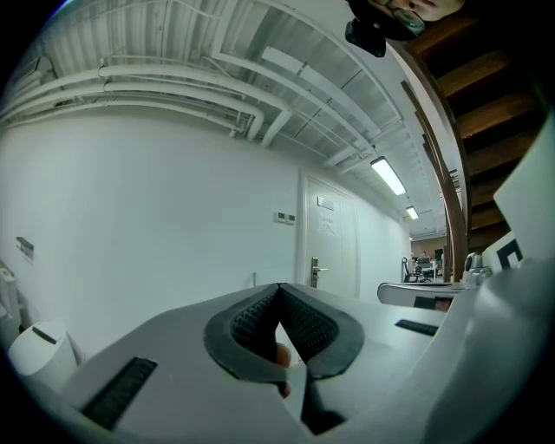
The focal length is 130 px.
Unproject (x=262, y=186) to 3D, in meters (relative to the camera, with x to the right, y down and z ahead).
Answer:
(-0.144, -0.325, 1.176)

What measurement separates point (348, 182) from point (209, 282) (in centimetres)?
240.1

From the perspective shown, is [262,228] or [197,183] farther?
[262,228]

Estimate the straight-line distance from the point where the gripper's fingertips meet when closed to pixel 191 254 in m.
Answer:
0.935

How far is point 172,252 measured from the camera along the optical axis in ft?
2.402

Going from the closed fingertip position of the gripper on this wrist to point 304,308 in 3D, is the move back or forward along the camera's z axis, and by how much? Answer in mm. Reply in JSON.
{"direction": "back", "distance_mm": 36}

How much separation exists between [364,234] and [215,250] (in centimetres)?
230.9

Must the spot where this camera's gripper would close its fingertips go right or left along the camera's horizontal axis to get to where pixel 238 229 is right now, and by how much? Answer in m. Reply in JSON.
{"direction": "left", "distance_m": 0.316}

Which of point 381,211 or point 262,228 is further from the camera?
point 381,211

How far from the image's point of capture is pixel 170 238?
74.1 cm

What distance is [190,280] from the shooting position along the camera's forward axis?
29.99 inches

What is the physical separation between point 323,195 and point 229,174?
1173 mm

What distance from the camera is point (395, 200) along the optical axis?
9.690 feet

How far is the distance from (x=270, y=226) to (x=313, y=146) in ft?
4.464

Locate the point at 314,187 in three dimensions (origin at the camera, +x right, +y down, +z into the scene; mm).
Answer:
(450, -427, 1563)

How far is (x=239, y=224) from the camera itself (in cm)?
101.4

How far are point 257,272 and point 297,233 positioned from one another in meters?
0.544

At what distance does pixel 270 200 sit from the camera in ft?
3.938

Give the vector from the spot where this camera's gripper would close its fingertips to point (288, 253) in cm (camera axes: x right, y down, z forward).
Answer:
(8.9, 24.3, 109.3)

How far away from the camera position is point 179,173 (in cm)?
82.3

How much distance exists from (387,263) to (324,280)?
2.437 meters

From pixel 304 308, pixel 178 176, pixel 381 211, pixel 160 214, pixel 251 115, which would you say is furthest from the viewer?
pixel 381 211

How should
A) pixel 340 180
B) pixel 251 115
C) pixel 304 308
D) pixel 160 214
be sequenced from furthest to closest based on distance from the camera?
1. pixel 340 180
2. pixel 251 115
3. pixel 160 214
4. pixel 304 308

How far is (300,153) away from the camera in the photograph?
154.1 cm

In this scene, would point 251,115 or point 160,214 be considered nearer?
point 160,214

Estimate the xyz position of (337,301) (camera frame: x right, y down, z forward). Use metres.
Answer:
(0.039, 0.053, 0.075)

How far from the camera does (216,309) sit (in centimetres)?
6.4
